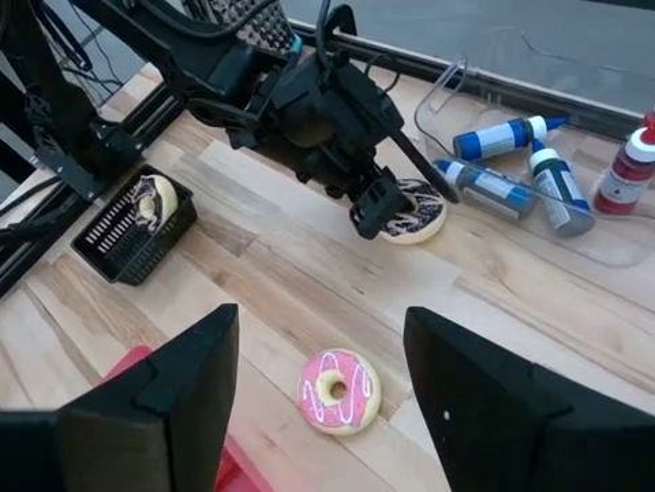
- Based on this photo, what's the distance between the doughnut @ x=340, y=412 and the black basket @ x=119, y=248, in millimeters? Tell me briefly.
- About 385 mm, straight-line.
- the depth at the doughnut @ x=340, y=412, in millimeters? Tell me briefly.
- 417 mm, roughly.
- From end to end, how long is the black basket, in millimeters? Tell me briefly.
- I'd put the black basket at 161 mm.
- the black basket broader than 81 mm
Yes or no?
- Yes
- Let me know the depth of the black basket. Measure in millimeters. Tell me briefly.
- Roughly 625 mm.
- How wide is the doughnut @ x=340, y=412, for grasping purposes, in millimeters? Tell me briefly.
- Looks like 78 mm.
